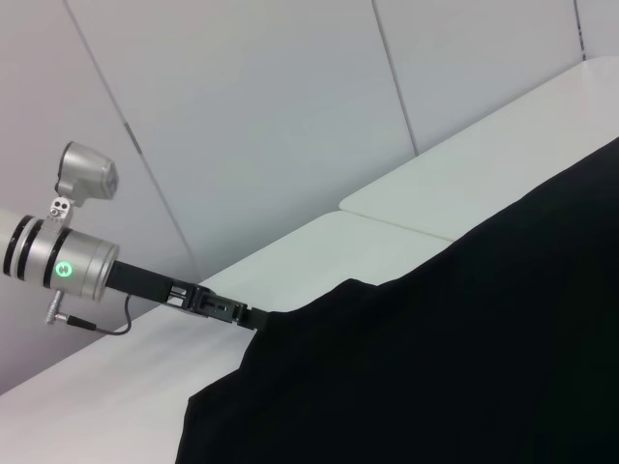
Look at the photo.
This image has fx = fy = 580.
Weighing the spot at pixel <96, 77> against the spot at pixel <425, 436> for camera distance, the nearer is the spot at pixel <425, 436>.
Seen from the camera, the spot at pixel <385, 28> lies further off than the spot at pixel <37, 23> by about 18.8 centimetres.
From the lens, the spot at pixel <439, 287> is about 55.7 centimetres away.
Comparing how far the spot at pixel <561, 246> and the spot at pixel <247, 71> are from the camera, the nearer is the spot at pixel <561, 246>.
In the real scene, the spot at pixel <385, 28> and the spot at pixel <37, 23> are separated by 46.6 centimetres, point to point.
